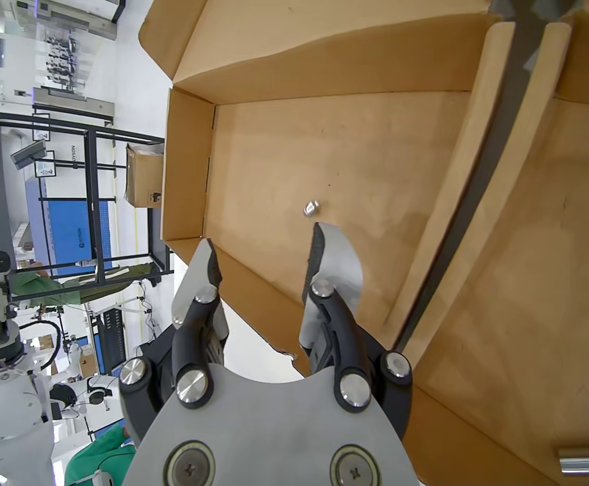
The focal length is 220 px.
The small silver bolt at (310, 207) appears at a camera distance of 21 cm.
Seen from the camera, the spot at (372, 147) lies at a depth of 17 cm.
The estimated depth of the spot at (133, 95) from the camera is 262 cm.
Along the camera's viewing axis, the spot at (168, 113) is 28 cm out.
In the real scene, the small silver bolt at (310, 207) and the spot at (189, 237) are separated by 23 cm, point to point.
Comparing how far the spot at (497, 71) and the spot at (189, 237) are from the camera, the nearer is the spot at (497, 71).
